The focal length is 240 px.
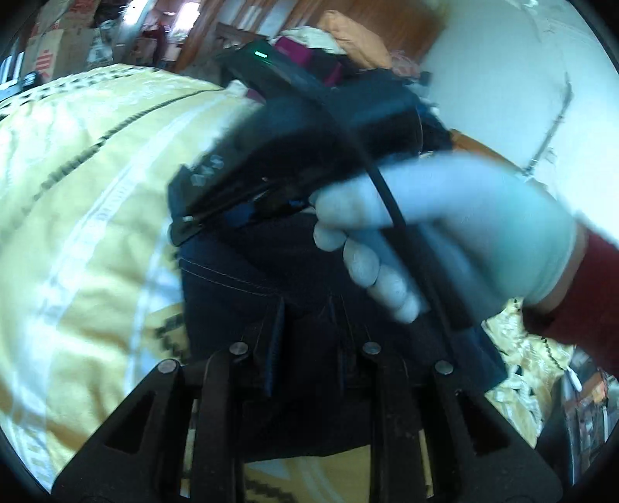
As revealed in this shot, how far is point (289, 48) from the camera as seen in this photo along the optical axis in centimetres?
99.8

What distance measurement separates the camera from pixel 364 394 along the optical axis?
68mm

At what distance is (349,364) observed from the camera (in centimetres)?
7.7

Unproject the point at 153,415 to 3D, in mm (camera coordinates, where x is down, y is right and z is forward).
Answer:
(48, -44, 44)

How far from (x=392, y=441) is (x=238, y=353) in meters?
0.059

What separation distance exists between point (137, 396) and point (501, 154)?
152.4cm

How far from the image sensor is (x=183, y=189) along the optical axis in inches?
4.96

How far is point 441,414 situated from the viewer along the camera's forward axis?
0.050 metres

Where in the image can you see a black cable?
(391, 209)

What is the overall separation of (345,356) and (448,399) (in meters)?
0.041

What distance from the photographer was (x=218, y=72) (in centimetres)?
103.4

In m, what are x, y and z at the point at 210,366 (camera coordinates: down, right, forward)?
(0.040, -0.033, 0.068)

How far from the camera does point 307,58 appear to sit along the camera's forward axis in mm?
1047

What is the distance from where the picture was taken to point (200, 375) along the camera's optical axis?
6.7 centimetres

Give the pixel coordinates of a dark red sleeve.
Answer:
(580, 302)

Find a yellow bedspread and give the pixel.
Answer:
(77, 216)
